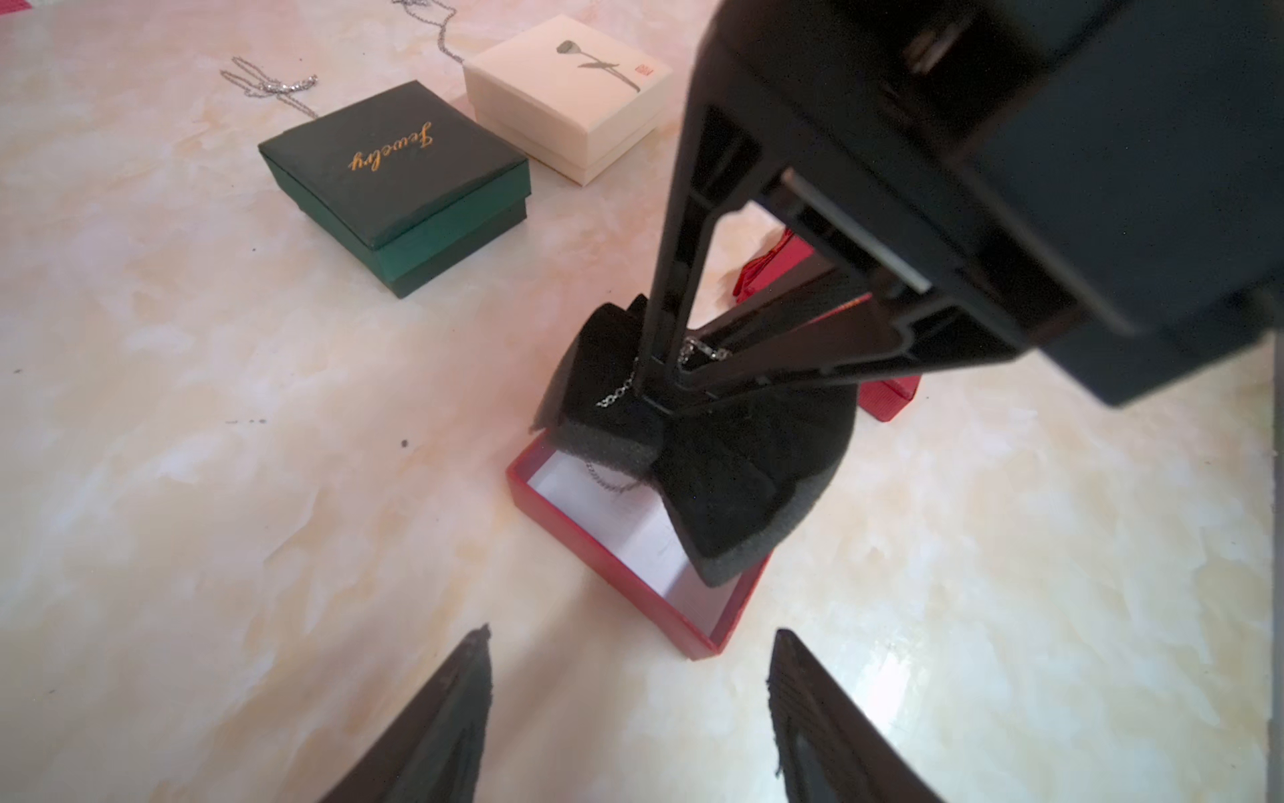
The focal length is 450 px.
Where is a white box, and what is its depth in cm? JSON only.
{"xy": [568, 93], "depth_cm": 24.6}
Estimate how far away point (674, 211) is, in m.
0.069
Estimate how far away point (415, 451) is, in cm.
17.4
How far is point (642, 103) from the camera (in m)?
0.263
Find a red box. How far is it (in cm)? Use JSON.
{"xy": [702, 603], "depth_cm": 15.6}
